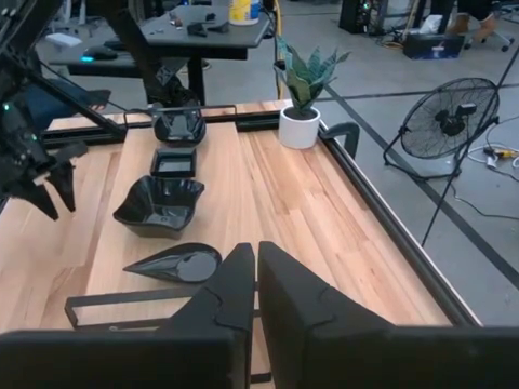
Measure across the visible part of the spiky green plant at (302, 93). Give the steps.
True span ≈ 14.1 cm
Opposite edges: (298, 116), (311, 54)
Span in the image = √((311 − 298)² + (116 − 54)²) = 63 px
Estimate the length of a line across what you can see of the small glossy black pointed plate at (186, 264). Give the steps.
True span ≈ 3.7 cm
Opposite edges: (172, 247), (172, 281)
Span in the image = 281 − 247 = 34 px
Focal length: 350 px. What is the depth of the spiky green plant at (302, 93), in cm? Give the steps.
Distance from the camera = focal length × true span / span in the image = 350 × 14.1 / 63 = 78.3 cm
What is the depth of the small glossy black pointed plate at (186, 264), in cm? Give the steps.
Distance from the camera = focal length × true span / span in the image = 350 × 3.7 / 34 = 38.1 cm
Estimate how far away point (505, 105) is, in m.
2.975
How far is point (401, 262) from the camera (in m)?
0.567
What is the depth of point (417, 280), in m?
0.537
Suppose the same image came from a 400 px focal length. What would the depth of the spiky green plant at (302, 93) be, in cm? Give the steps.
Distance from the camera = focal length × true span / span in the image = 400 × 14.1 / 63 = 89.5 cm
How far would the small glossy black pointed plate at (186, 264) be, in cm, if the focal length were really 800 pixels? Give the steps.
Distance from the camera = focal length × true span / span in the image = 800 × 3.7 / 34 = 87.1 cm
